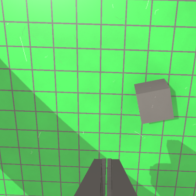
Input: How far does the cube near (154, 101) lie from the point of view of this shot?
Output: Around 10.3in.
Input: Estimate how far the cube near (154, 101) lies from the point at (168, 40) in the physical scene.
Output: I'd say 2.7in.
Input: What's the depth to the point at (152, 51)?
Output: Its depth is about 10.9in.
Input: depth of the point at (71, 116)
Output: Roughly 12.3in from the viewpoint.
